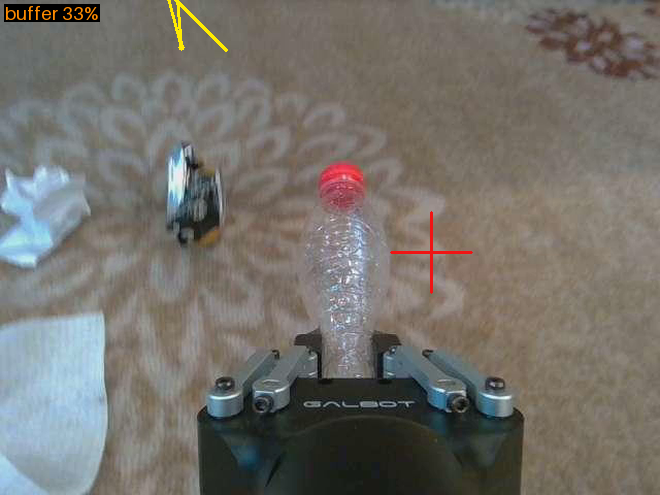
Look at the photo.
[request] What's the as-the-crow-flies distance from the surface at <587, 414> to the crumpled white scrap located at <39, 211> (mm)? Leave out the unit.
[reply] 389
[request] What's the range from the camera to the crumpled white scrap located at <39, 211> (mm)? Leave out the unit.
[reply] 274
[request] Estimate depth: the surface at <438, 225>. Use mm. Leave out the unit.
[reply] 345
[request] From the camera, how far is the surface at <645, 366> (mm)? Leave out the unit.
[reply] 285
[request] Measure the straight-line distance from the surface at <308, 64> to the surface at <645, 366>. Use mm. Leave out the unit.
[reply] 438
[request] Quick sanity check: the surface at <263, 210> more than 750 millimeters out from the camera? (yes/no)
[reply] No.
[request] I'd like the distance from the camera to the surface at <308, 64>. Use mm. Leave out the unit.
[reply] 480
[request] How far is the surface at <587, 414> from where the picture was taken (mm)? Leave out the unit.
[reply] 259
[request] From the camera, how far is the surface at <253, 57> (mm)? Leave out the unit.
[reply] 476
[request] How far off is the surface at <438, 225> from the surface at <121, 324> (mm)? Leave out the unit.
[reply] 254
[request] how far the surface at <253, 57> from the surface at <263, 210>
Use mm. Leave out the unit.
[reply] 245
